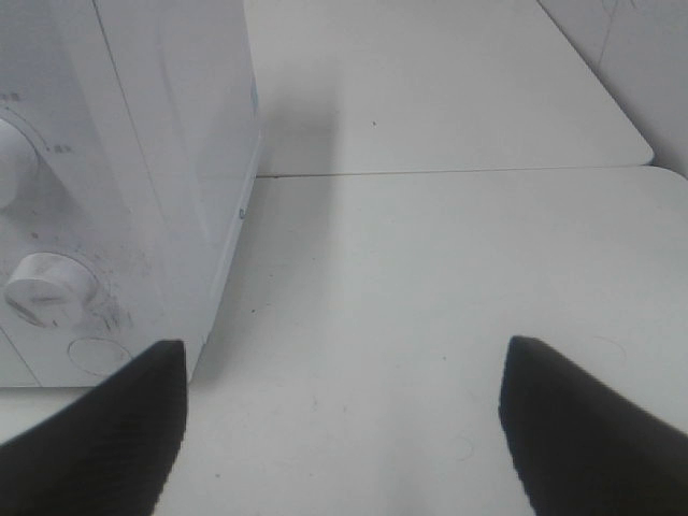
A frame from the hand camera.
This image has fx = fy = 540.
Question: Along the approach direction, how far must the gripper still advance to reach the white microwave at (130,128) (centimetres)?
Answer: About 14.5 cm along the axis.

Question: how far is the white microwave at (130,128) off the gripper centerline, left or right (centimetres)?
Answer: 9.3 cm to the left.

